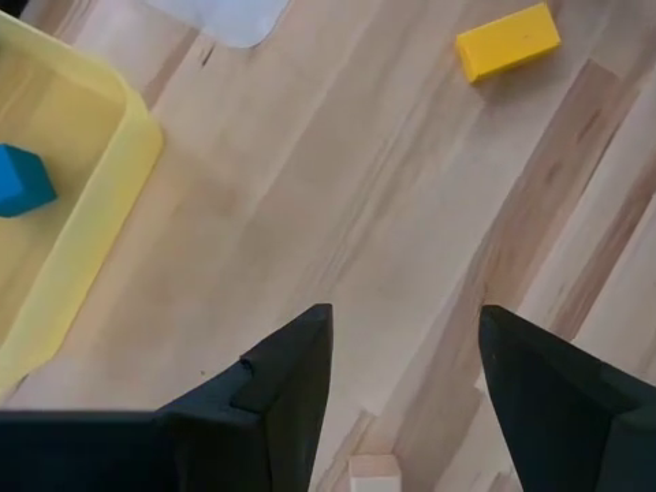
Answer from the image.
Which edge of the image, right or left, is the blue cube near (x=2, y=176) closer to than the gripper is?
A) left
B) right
A)
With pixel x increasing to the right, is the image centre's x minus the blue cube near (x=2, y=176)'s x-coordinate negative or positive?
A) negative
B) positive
B)
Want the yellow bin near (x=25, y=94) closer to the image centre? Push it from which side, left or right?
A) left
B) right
A)
